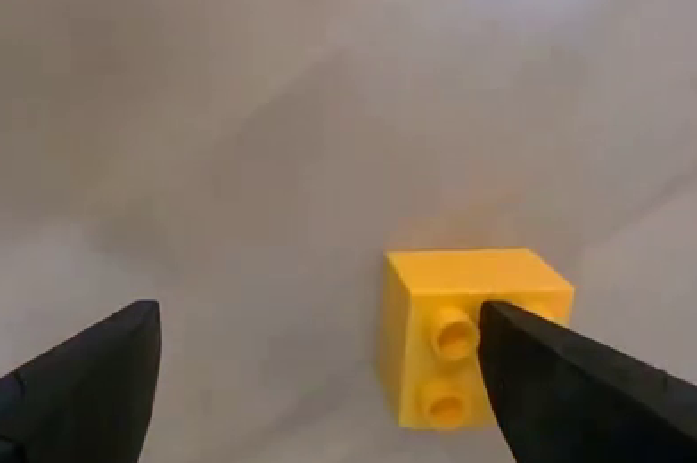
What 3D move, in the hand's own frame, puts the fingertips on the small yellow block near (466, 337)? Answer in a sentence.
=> Travel 27mm to the right, 2mm down and 0mm forward.
